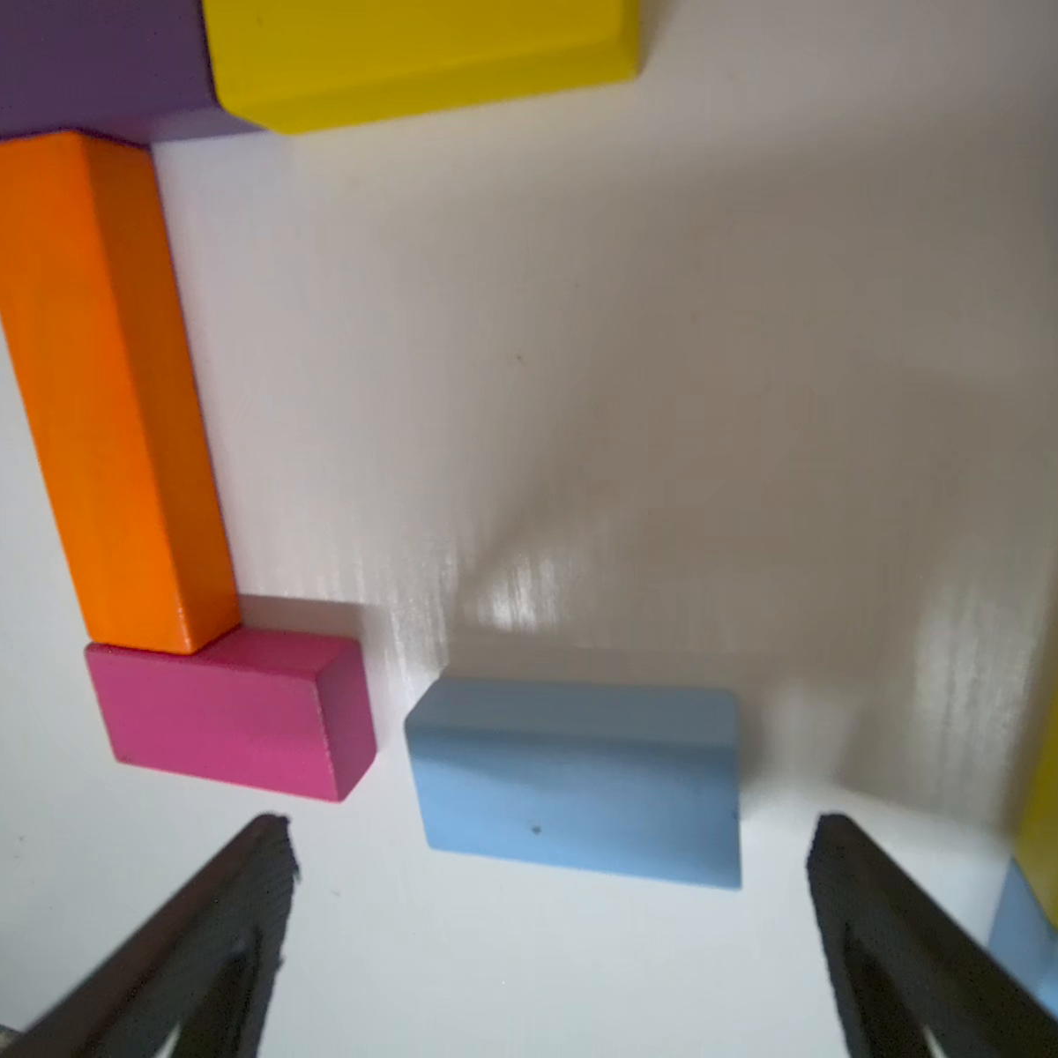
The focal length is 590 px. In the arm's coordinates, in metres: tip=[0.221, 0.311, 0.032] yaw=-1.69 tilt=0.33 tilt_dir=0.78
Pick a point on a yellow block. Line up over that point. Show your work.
Yellow block: at (420, 55)
Spot straight below the gripper: (561, 810)
Gap right in the picture ≈ -0.021 m
Gap up in the picture ≈ 0.109 m
Picture right, in the arm's axes = (cos(yaw), sin(yaw)) = (cos(-1.69), sin(-1.69)) = (-0.119, -0.993)
Picture up, in the arm's axes = (-sin(yaw), cos(yaw)) = (0.993, -0.119)
Move = gap right × picture right + gap up × picture up = -0.021 × (-0.119, -0.993) + 0.109 × (0.993, -0.119) = (0.111, 0.008) m
Goal = tip + move = (0.221, 0.311) + (0.111, 0.008) = (0.332, 0.319) m
Distance to move = √(0.111² + 0.008²) = 0.111 m
Lined up to begin with (within 0.02 m)? 0.111 ≥ 0.02, so no
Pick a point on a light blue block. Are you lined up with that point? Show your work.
Light blue block: at (577, 789)
Spot straight below the gripper: (561, 810)
Gap right in the picture ≈ 0.003 m
Gap up in the picture ≈ 0.004 m
Picture right, in the arm's axes = (cos(yaw), sin(yaw)) = (cos(-1.69), sin(-1.69)) = (-0.119, -0.993)
Picture up, in the arm's axes = (-sin(yaw), cos(yaw)) = (0.993, -0.119)
Move = gap right × picture right + gap up × picture up = 0.003 × (-0.119, -0.993) + 0.004 × (0.993, -0.119) = (0.004, -0.003) m
Goal = tip + move = (0.221, 0.311) + (0.004, -0.003) = (0.225, 0.308) m
Distance to move = √(0.004² + (-0.003)²) = 0.005 m
Lined up (within 0.02 m)? 0.005 < 0.02, so yes
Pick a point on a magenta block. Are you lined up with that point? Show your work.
Magenta block: at (230, 714)
Spot straight below the gripper: (561, 810)
Gap right in the picture ≈ -0.072 m
Gap up in the picture ≈ 0.004 m
Picture right, in the arm's axes = (cos(yaw), sin(yaw)) = (cos(-1.69), sin(-1.69)) = (-0.119, -0.993)
Picture up, in the arm's axes = (-sin(yaw), cos(yaw)) = (0.993, -0.119)
Move = gap right × picture right + gap up × picture up = -0.072 × (-0.119, -0.993) + 0.004 × (0.993, -0.119) = (0.013, 0.071) m
Goal = tip + move = (0.221, 0.311) + (0.013, 0.071) = (0.234, 0.382) m
Distance to move = √(0.013² + 0.071²) = 0.072 m
Lined up (within 0.02 m)? 0.072 ≥ 0.02, so no
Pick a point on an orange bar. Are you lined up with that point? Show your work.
Orange bar: at (101, 385)
Spot straight below the gripper: (561, 810)
Gap right in the picture ≈ -0.088 m
Gap up in the picture ≈ 0.067 m
Picture right, in the arm's axes = (cos(yaw), sin(yaw)) = (cos(-1.69), sin(-1.69)) = (-0.119, -0.993)
Picture up, in the arm's axes = (-sin(yaw), cos(yaw)) = (0.993, -0.119)
Move = gap right × picture right + gap up × picture up = -0.088 × (-0.119, -0.993) + 0.067 × (0.993, -0.119) = (0.077, 0.079) m
Goal = tip + move = (0.221, 0.311) + (0.077, 0.079) = (0.298, 0.390) m
Distance to move = √(0.077² + 0.079²) = 0.110 m
Lined up (within 0.02 m)? 0.110 ≥ 0.02, so no
